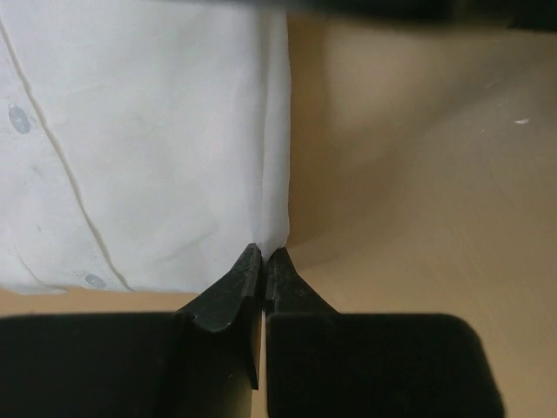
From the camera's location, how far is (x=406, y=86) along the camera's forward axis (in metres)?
0.141

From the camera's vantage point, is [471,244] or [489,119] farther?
[471,244]

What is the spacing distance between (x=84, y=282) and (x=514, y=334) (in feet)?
0.852

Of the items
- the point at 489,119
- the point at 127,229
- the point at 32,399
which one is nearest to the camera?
the point at 32,399

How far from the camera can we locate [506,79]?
13.2 cm

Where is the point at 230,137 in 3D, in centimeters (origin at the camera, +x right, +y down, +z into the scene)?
(-2.4, -3.7, 16.3)

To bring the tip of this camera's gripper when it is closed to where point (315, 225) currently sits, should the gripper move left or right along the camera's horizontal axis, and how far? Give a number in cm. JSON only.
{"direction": "right", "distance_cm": 2.4}

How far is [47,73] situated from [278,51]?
0.121 metres

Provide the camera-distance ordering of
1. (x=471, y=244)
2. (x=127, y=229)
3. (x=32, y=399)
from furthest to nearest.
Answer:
(x=127, y=229)
(x=471, y=244)
(x=32, y=399)

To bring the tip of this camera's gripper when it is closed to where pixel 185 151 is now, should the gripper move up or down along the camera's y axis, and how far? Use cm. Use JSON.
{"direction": "up", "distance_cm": 4.8}

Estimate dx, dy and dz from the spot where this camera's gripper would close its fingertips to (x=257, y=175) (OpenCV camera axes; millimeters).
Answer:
(-6, -35, 17)

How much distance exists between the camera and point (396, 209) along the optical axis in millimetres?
162

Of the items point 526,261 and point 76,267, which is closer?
point 526,261

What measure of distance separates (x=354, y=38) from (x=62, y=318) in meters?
0.144

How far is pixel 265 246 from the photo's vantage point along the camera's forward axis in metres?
0.139

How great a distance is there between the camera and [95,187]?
19.5cm

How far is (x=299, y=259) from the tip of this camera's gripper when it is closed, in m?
0.040

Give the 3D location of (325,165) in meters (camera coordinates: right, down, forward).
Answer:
(0.021, -0.023, 0.162)

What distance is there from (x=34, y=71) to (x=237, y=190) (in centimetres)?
12.1

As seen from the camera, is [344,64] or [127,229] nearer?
[344,64]

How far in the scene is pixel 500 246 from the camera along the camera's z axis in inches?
6.19

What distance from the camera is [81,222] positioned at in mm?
208

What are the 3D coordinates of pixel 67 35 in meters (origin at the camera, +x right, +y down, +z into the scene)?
(-0.102, -0.085, 0.161)

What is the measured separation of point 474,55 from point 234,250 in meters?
0.142

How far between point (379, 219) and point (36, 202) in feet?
0.677

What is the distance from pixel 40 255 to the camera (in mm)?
228

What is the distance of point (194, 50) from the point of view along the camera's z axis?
0.497 ft
